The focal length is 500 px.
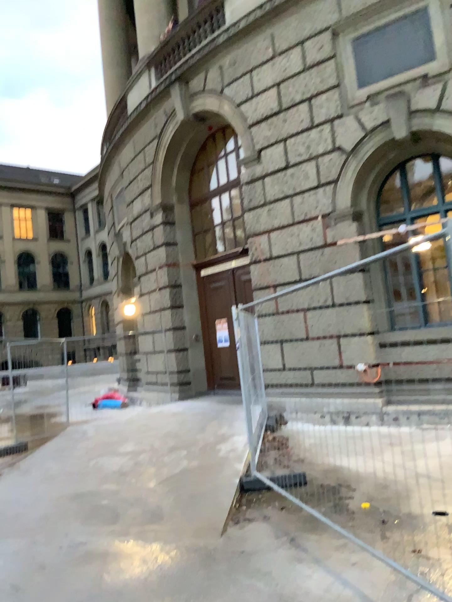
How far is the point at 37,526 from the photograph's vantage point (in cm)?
432

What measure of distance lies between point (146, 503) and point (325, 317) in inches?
103

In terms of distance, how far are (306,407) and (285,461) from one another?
0.84m

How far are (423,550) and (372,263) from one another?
5.89 feet

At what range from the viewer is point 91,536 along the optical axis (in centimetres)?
410

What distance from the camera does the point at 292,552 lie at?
356 centimetres

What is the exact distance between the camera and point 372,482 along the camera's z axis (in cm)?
313

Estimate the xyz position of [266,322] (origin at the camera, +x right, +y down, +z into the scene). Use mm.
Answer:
(398, 269, 4852)

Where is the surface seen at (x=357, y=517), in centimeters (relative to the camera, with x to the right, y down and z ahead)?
(87, 146, 328)

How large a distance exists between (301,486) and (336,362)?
139cm

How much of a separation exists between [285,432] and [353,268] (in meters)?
2.01

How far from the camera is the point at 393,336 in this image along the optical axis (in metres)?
2.77

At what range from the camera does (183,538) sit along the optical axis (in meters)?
3.96

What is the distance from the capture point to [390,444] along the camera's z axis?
2932 millimetres

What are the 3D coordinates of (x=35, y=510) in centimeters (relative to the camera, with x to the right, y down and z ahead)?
(-177, 202, 468)

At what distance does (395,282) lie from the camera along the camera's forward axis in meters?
2.79

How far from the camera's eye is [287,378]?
4.37 m
